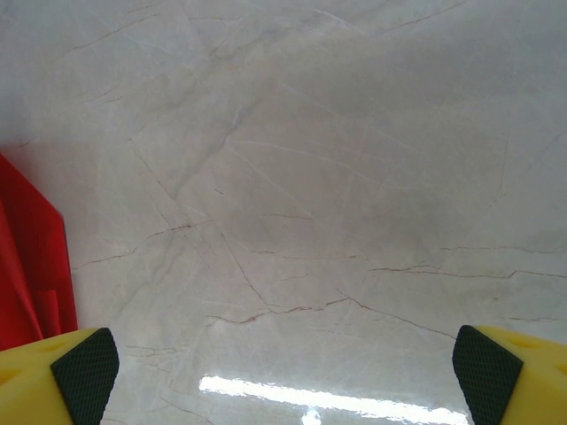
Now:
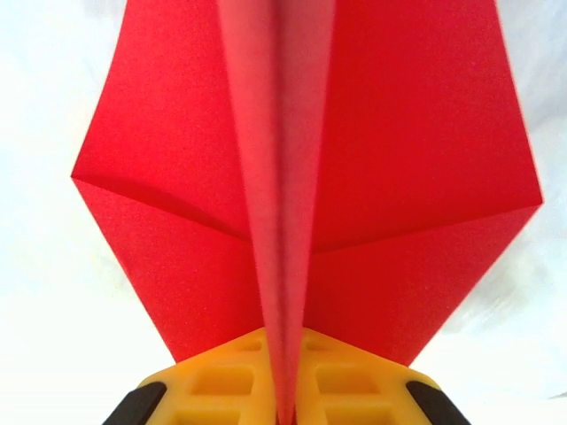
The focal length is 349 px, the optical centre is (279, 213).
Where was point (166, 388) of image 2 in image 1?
on the gripper
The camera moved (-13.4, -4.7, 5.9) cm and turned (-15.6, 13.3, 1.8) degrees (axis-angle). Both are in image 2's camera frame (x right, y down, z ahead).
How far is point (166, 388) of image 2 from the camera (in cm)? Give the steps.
Match in image 1: it moves with the camera, so can't triangulate
Depth: about 6.1 cm
